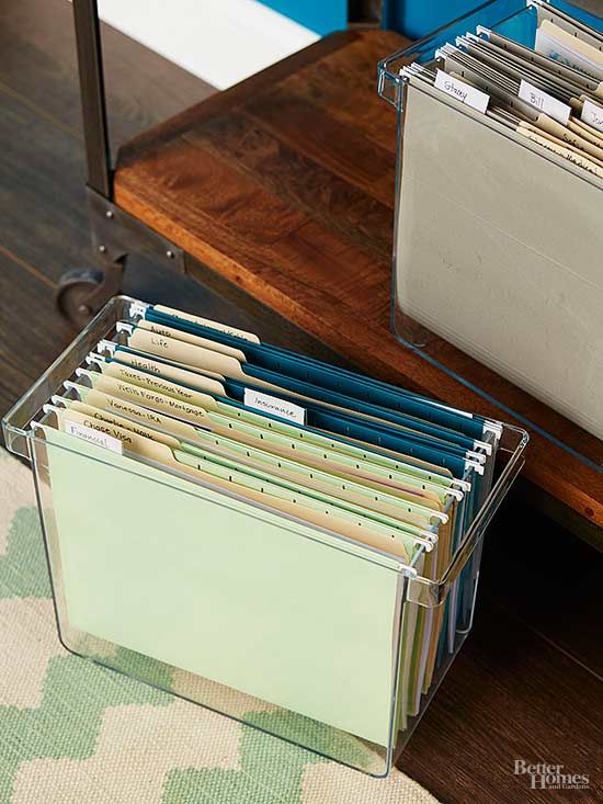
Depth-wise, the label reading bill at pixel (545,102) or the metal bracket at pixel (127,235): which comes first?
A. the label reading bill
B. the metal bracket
A
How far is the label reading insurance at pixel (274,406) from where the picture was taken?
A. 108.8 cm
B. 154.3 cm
B
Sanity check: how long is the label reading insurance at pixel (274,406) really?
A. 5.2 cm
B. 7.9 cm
A
